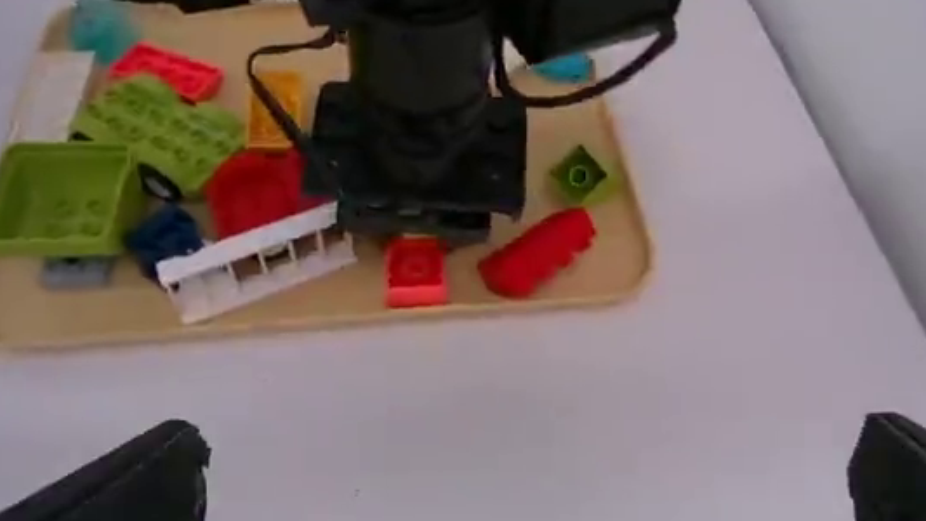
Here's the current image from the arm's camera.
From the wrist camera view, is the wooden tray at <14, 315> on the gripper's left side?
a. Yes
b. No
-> a
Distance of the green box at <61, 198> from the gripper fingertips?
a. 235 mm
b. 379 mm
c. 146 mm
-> b
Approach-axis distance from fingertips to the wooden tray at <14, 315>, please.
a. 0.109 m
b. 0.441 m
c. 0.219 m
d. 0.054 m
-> c
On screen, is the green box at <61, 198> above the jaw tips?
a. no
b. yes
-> b
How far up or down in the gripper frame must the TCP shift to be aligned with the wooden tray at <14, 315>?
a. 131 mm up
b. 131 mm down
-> b
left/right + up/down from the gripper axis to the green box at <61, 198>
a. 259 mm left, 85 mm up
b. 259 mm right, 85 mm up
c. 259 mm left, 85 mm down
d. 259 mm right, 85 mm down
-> c
